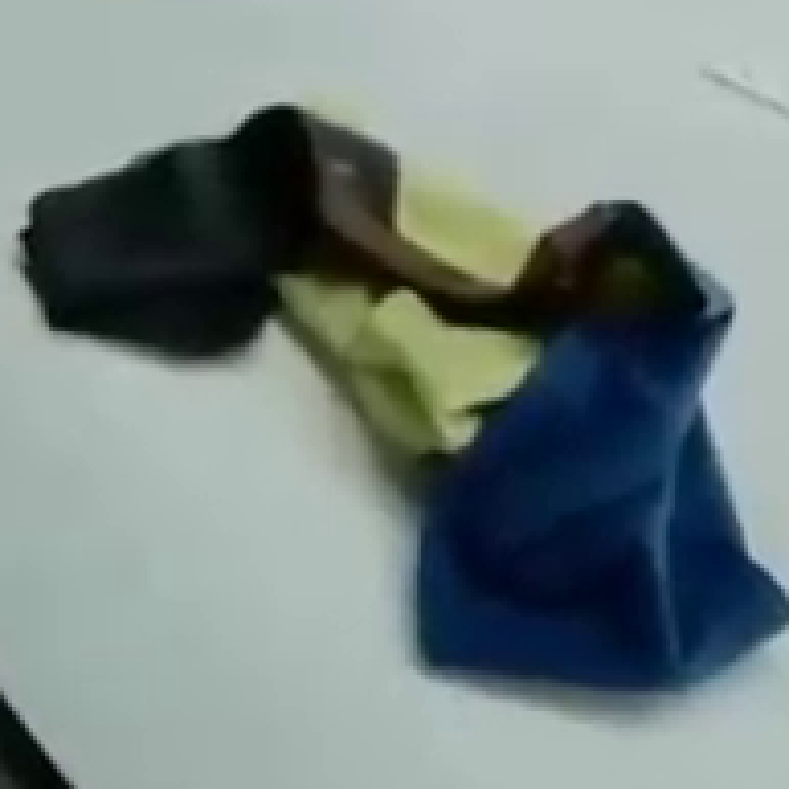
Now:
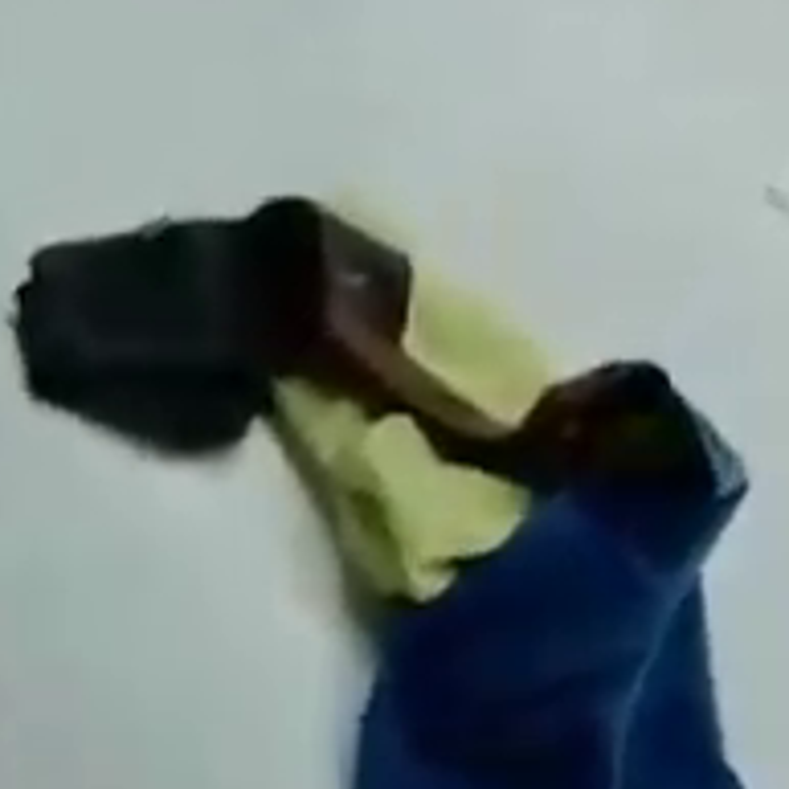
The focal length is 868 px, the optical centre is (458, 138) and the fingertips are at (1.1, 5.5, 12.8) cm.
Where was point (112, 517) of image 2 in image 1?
[141, 427]
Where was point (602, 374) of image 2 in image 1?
[589, 217]
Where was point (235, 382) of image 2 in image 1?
[241, 286]
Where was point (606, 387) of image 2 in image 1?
[594, 232]
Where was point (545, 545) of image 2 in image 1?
[558, 381]
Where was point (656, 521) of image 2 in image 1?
[657, 345]
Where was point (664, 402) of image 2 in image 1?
[649, 239]
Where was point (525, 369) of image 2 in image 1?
[508, 239]
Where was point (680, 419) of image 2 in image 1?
[665, 252]
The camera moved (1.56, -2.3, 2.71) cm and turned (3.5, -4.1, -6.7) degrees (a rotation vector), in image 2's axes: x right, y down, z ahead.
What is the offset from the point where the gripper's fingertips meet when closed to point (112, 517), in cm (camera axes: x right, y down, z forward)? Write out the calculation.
Match in image 1: (141, 427)
Lens distortion: too large to triangulate
Estimated depth ≈ 27.3 cm
Right of the camera ≈ -12.5 cm
Down from the camera ≈ 13.6 cm
From the fingertips = (right, down, depth) - fingertips = (-12.5, 13.6, 27.3) - (1.1, 5.5, 12.8) = (-13.6, 8.1, 14.5) cm
Is that point where the fingertips would close? no
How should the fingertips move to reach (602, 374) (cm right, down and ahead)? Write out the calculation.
Match in image 1: (589, 217)
Lens distortion: too large to triangulate
Estimated depth ≈ 26.1 cm
Right of the camera ≈ 4.5 cm
Down from the camera ≈ 7.4 cm
From the fingertips = (right, down, depth) - fingertips = (4.5, 7.4, 26.1) - (1.1, 5.5, 12.8) = (3.4, 1.9, 13.3) cm
Is that point where the fingertips would close? no
